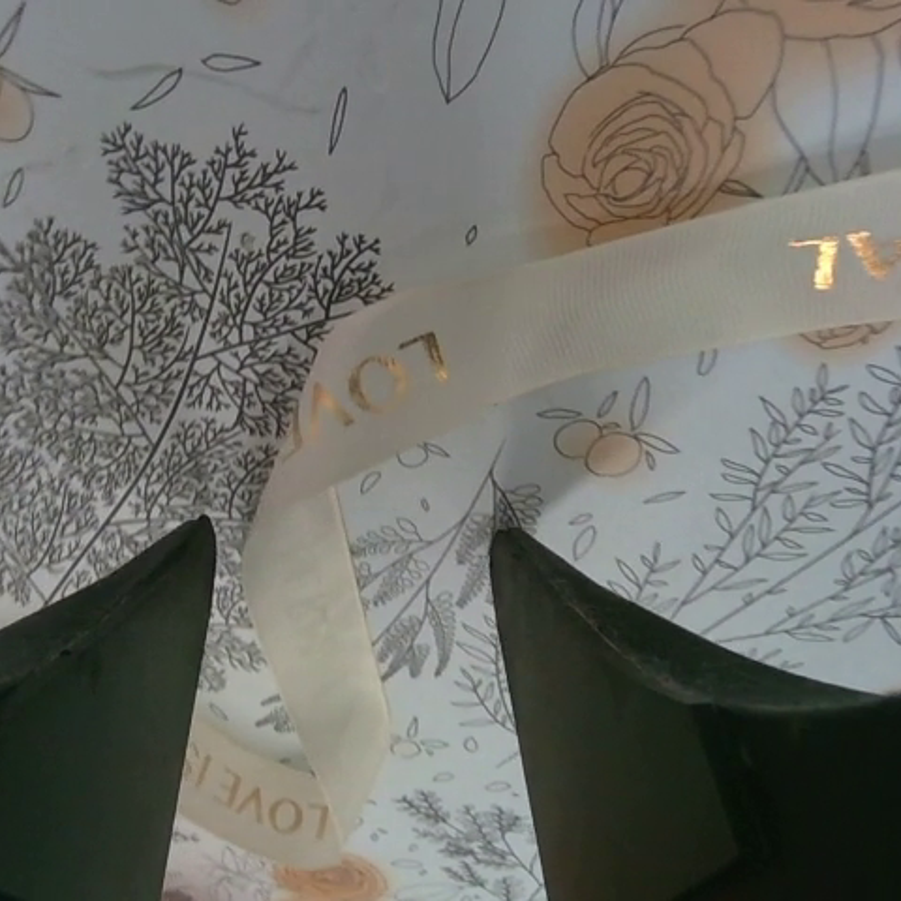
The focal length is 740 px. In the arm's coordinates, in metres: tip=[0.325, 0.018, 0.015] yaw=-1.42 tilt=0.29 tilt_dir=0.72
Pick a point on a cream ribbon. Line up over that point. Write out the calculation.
Cream ribbon: at (809, 261)
Going straight down, the gripper lands at: (355, 528)
Error right in the image: about 0.068 m
Error up in the image: about 0.062 m
Image right, in the arm's axes = (cos(yaw), sin(yaw)) = (cos(-1.42), sin(-1.42)) = (0.150, -0.989)
Image up, in the arm's axes = (-sin(yaw), cos(yaw)) = (0.989, 0.150)
Move = error right * image right + error up * image up = 0.068 * (0.150, -0.989) + 0.062 * (0.989, 0.150) = (0.072, -0.058) m
New position = tip + move = (0.325, 0.018) + (0.072, -0.058) = (0.397, -0.040) m
Distance to move = sqrt(0.072^2 + (-0.058)^2) = 0.092 m
Lined up before moving (within 0.02 m)? 0.092 >= 0.02, so no
